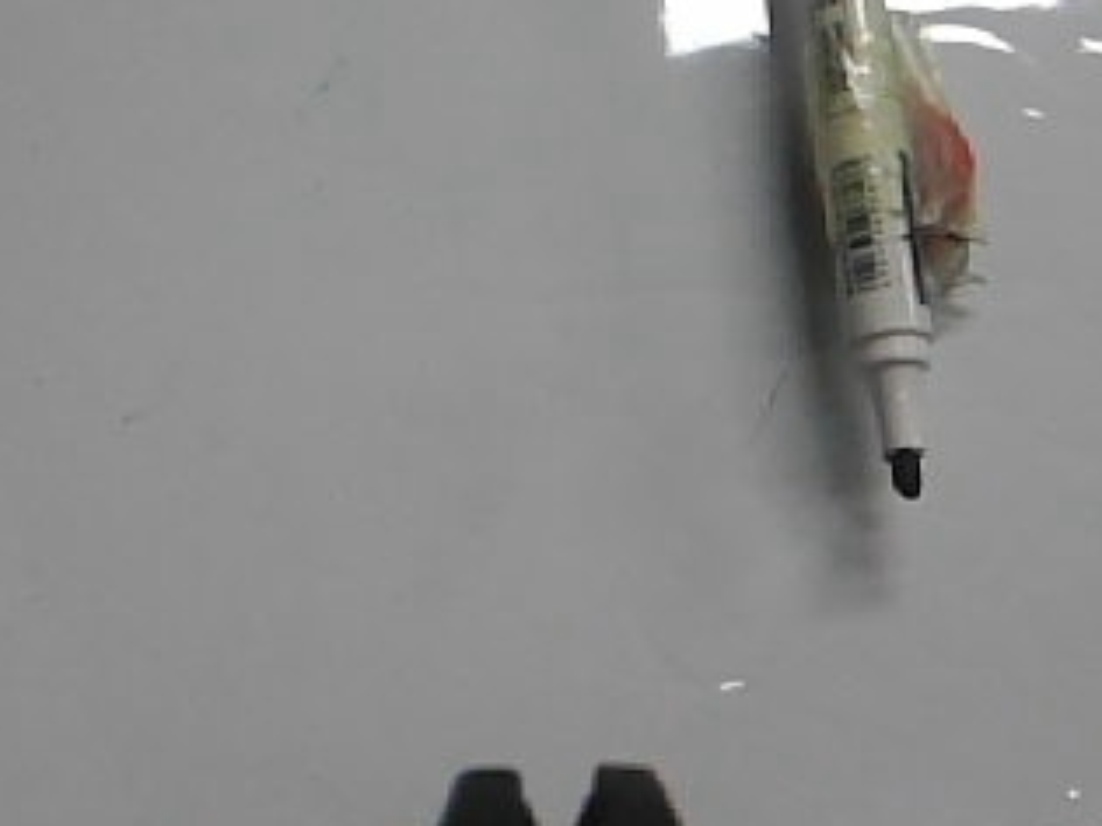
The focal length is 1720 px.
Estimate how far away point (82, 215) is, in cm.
31.7
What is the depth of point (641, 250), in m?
0.311
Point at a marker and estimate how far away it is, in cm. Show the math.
Location: (851, 68)
Opposite edges: (811, 136), (904, 121)
Apparent size = sqrt((904 - 811)^2 + (136 - 121)^2) = 94 px
Physical size ≈ 1.6 cm
Distance from the camera = focal length * physical size / apparent size = 1720 * 1.6 / 94 = 29.3 cm
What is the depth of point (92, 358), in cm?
30.8
